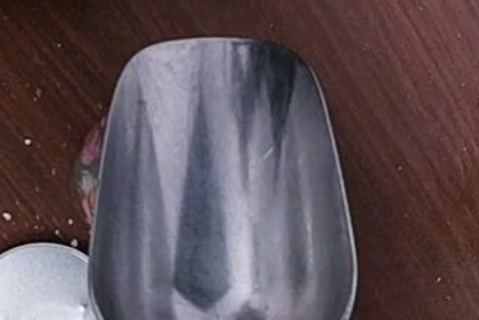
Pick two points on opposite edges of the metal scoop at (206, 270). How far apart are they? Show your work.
Actual span ≈ 5.7 cm
Edge pixels: (89, 270), (354, 270)
Span in pixels = 354 − 89 = 265 px
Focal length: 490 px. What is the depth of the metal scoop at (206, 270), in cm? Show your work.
Depth = focal length × actual span / span in pixels = 490 × 5.7 / 265 = 10.5 cm
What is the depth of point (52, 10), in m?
0.262
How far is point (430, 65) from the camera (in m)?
0.392
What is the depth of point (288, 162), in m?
0.122
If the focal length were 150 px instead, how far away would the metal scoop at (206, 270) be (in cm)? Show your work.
Depth = focal length × actual span / span in pixels = 150 × 5.7 / 265 = 3.2 cm
